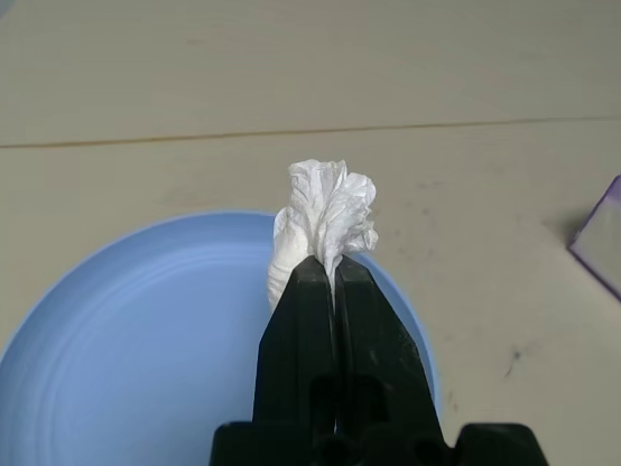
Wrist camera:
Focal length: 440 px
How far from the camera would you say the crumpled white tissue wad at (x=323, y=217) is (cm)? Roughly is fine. That's 13 cm.
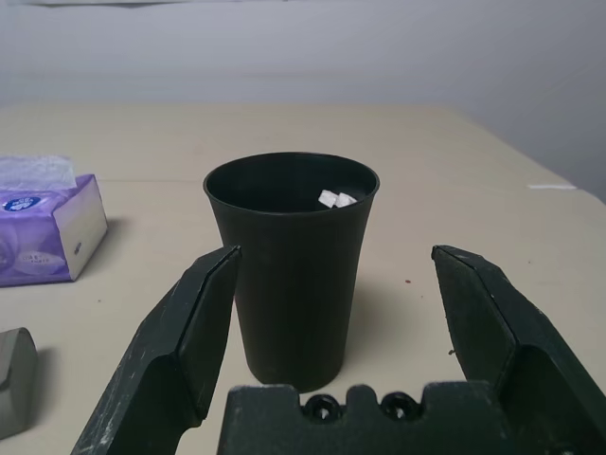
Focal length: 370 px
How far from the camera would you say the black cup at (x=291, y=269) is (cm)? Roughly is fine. That's 17 cm.
